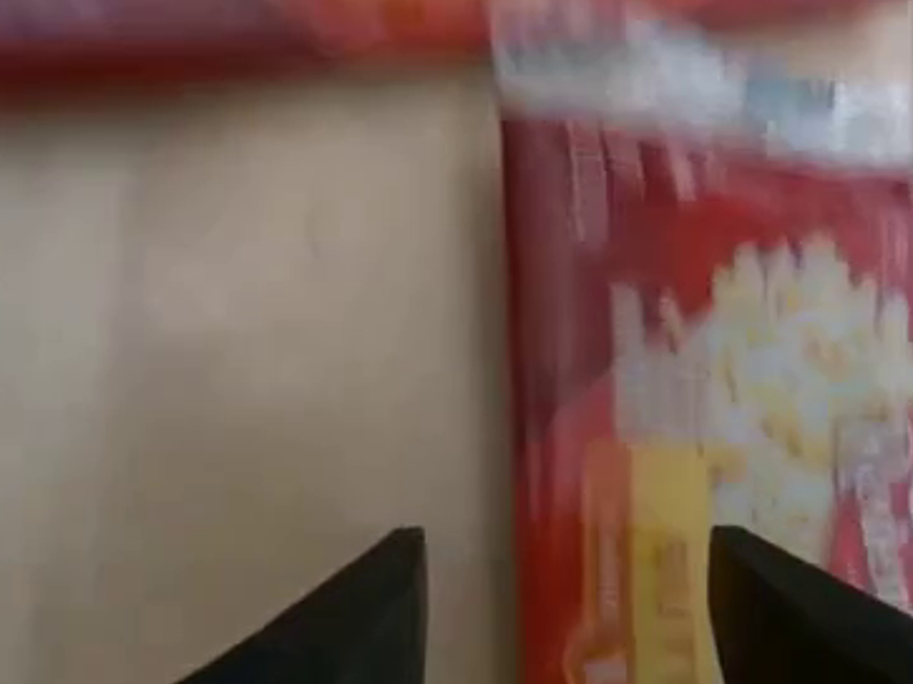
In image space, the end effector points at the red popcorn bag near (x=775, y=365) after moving up.
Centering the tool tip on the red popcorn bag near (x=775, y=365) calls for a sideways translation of 1.3 in to the right.
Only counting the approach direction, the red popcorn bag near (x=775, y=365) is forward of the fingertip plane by 0.9 in.
